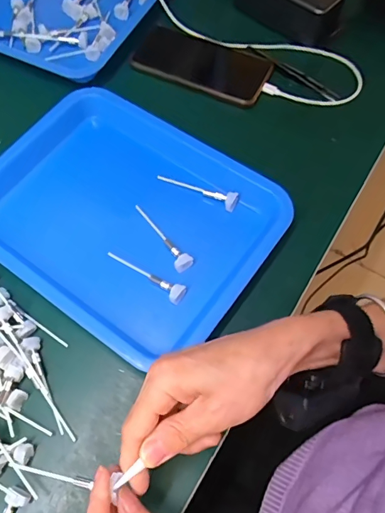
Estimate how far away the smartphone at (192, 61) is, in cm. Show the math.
Edges: (139, 45), (263, 86)
Real span parallel to the image plane ~ 15.8 cm
Apparent span = sqrt((263 - 139)**2 + (86 - 45)**2) = 131 px
Focal length ~ 420 px
Depth = focal length * real span / apparent span = 420 * 15.8 / 131 = 50.7 cm
